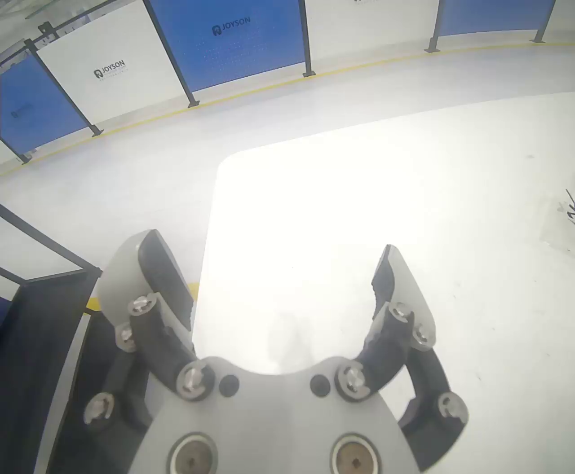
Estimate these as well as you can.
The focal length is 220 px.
Operator: Is the spot at <202, 142> less than 3m from the camera?
(A) Yes
(B) No
Robot: A
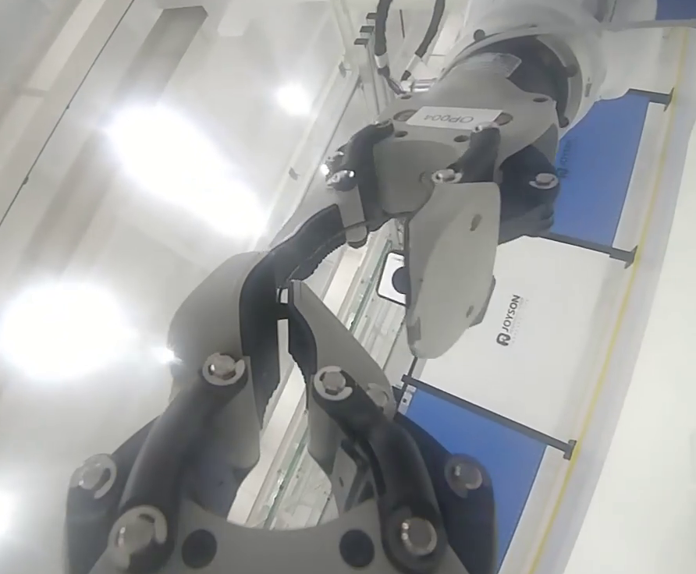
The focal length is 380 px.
Operator: Is the spot at <26, 158> less than 2m from the camera?
(A) No
(B) Yes
Robot: A
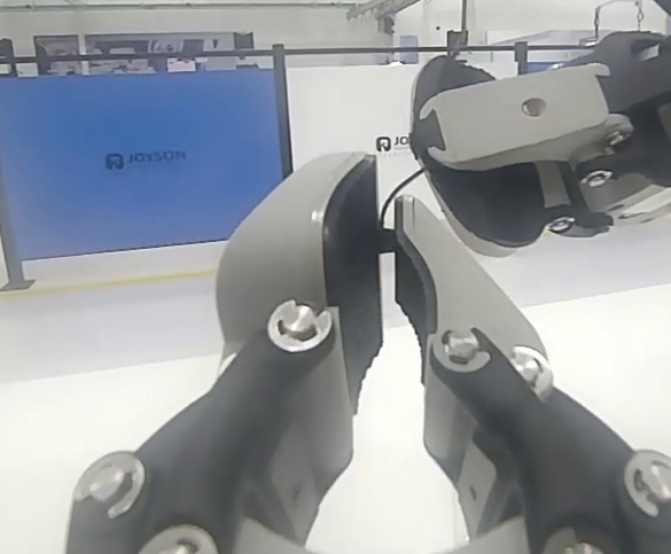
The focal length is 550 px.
Operator: Is the spot at <669, 65> less than 0.2m from the camera?
(A) No
(B) Yes
Robot: B
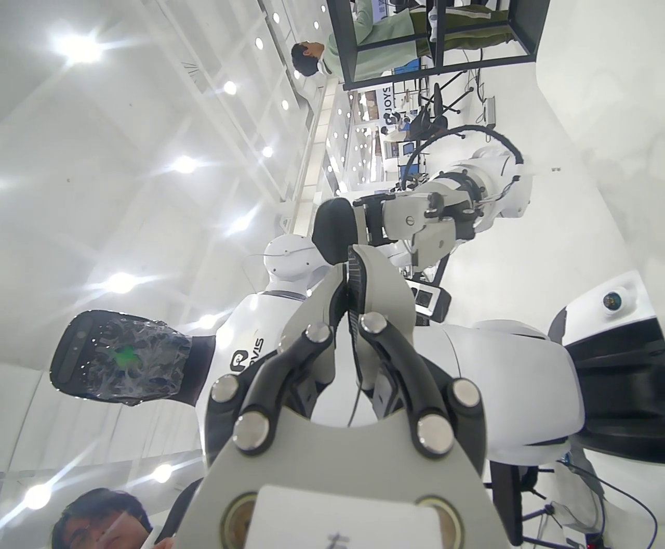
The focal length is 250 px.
Operator: Is the spot at <531, 338> less than 0.65m from the camera?
(A) No
(B) Yes
Robot: B
